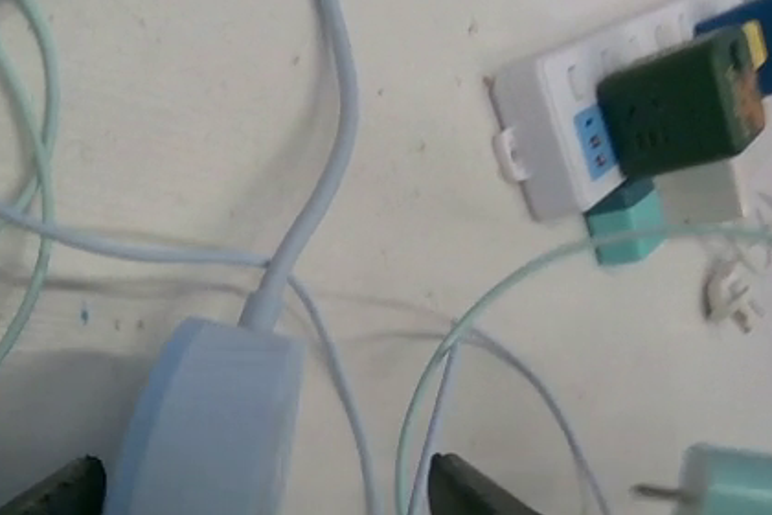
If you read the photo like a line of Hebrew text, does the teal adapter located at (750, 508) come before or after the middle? before
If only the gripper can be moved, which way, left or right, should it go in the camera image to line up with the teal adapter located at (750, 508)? right
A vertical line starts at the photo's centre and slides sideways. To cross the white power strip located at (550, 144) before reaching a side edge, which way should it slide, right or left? right
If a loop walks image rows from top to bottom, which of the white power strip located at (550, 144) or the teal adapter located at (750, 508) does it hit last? the teal adapter
